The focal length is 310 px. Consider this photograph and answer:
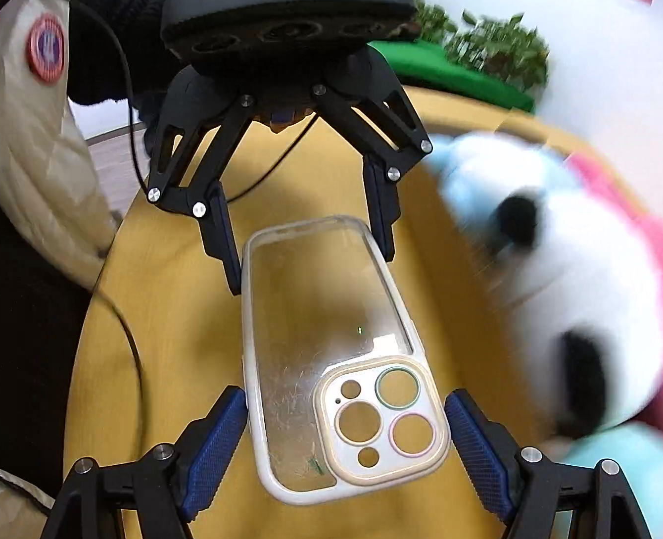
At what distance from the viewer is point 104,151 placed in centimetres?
154.5

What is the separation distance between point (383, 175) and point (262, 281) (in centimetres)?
8.1

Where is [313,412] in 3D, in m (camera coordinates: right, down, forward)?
(-0.007, 0.055, 0.109)

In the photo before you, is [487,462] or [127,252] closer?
[487,462]

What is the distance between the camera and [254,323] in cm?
13.7

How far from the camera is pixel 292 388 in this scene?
0.382 ft

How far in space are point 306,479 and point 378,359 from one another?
0.056 m

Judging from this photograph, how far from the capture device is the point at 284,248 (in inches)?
6.50

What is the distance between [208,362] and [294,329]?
10.6 centimetres

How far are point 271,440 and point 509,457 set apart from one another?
0.282 feet

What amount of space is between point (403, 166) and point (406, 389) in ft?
0.355

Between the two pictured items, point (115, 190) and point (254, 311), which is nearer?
point (254, 311)

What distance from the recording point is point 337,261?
15.8cm

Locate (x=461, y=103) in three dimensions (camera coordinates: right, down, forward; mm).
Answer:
(269, -365, 546)

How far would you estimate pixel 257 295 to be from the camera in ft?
0.483

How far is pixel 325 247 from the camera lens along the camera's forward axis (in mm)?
164

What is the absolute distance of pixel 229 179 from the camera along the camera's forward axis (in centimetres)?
30.9

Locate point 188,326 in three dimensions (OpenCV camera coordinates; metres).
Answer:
(-0.112, 0.042, 0.217)

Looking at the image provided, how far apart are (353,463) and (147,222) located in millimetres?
307

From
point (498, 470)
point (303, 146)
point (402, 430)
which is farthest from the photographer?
point (303, 146)

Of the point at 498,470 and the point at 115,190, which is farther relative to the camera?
the point at 115,190

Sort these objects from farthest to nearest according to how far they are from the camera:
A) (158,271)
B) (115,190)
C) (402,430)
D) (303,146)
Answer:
(115,190), (303,146), (158,271), (402,430)

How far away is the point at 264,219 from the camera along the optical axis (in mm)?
274
